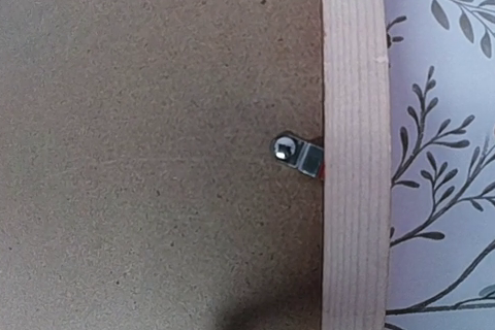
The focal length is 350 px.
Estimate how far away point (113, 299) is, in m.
0.12
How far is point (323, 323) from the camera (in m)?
0.10
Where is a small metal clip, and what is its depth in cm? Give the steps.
Position in the image: (298, 153)
Opposite edges: (272, 141), (323, 165)
Size in the image = sqrt((323 - 272)^2 + (165 - 141)^2) = 56 px
Real size: about 1.7 cm
Depth = focal length * real size / size in the image = 350 * 1.7 / 56 = 10.6 cm
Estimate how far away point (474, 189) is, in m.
0.09
